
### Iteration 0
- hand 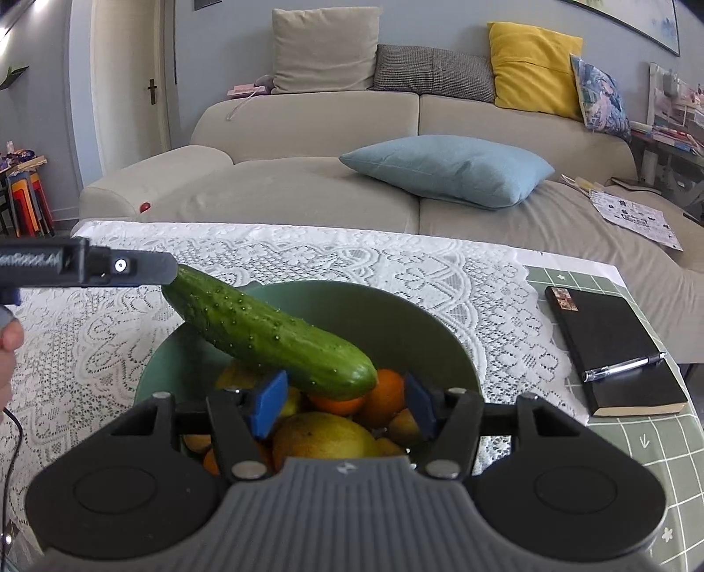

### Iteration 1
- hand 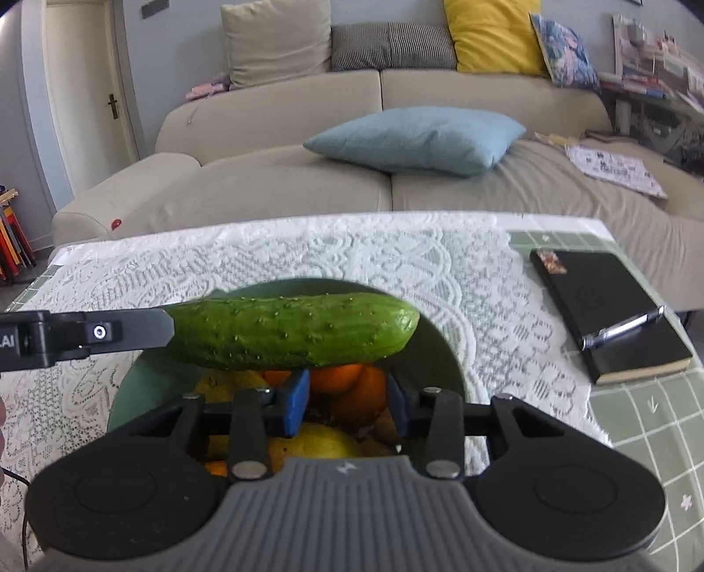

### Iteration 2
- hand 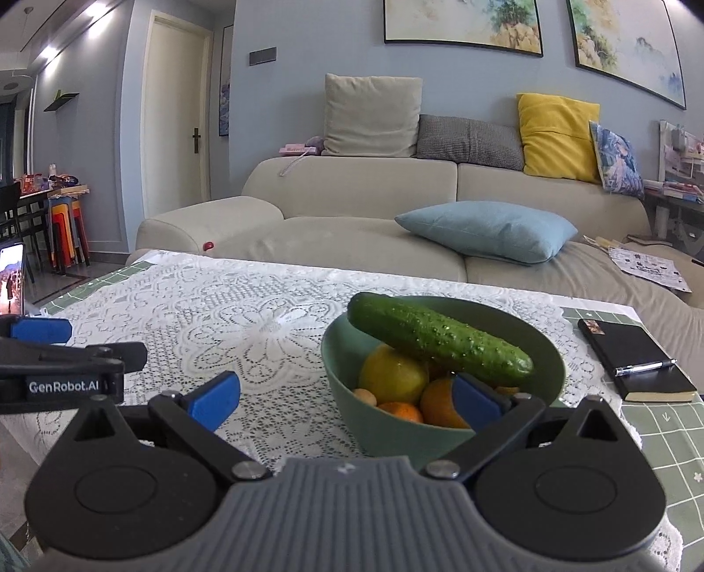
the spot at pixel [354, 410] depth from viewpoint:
19.7 centimeters.
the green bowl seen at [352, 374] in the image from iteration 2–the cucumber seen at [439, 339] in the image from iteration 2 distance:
9.4 centimeters.
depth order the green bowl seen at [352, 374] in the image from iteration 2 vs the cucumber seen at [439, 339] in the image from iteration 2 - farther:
The green bowl.
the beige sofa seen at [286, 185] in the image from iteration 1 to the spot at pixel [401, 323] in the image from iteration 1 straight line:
60.1 centimeters.
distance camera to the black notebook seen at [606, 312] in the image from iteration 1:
26.0 centimeters.
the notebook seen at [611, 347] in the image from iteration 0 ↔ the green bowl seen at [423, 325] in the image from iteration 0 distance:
24.7 centimeters.
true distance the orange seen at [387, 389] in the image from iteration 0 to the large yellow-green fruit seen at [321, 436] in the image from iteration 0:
5.8 centimeters.
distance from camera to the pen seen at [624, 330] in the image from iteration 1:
23.1 centimeters.
